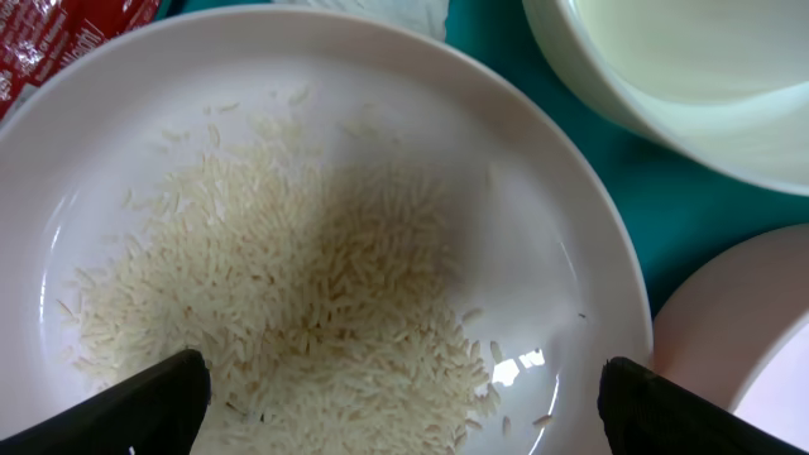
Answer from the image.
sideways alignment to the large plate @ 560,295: Right by 4.7 cm
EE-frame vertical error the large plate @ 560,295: Up by 0.1 cm
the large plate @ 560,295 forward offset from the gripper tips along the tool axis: 3.0 cm
